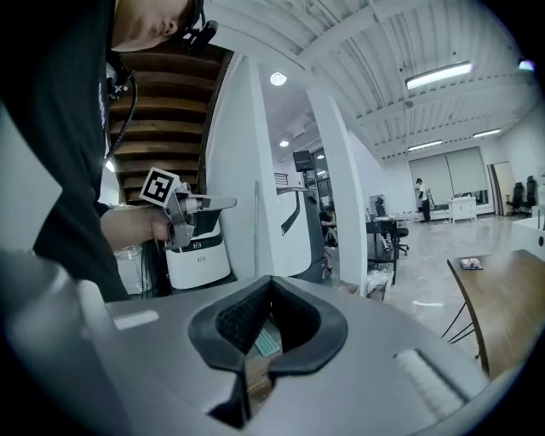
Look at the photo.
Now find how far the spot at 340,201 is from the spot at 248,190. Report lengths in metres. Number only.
0.91
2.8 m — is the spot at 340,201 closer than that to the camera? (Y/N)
Y
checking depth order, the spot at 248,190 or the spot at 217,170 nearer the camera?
spot at 248,190
